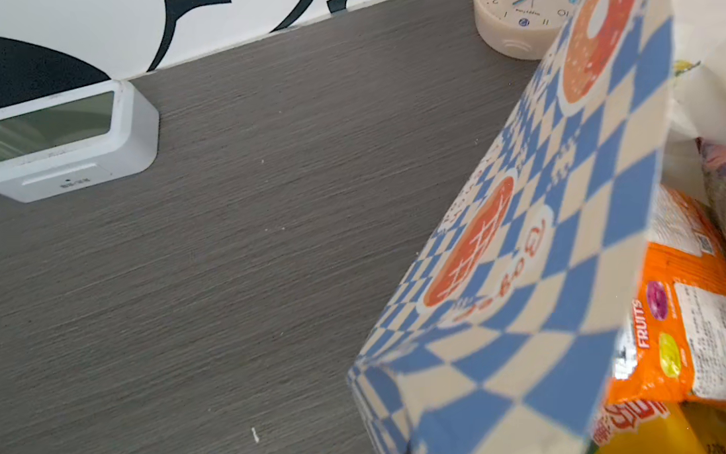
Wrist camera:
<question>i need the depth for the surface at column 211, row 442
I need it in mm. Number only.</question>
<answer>353</answer>
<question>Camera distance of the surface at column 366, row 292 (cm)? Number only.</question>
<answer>36.4</answer>
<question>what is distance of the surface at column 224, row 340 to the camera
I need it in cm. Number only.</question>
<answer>38.0</answer>
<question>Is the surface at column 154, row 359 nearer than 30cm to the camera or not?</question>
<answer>No</answer>
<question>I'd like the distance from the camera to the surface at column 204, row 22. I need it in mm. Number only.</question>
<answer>524</answer>
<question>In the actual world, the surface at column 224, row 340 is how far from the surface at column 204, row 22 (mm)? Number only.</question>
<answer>340</answer>
